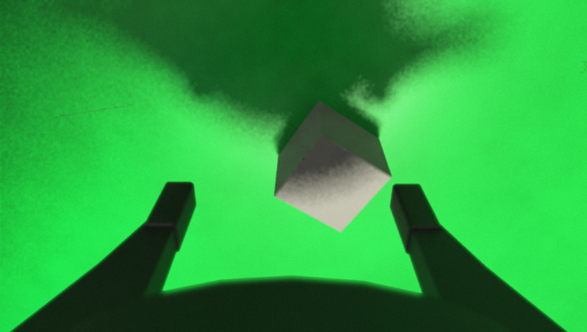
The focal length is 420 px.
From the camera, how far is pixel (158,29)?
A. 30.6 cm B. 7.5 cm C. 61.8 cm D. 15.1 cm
D. 15.1 cm
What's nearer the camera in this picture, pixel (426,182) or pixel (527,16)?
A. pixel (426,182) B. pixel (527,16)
B. pixel (527,16)
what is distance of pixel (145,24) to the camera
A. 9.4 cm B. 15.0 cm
B. 15.0 cm
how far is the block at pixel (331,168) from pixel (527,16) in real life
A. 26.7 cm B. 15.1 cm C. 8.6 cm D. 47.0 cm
C. 8.6 cm
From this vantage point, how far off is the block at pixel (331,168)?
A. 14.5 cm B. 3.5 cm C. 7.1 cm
A. 14.5 cm
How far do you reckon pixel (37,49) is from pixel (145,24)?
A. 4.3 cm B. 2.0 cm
A. 4.3 cm
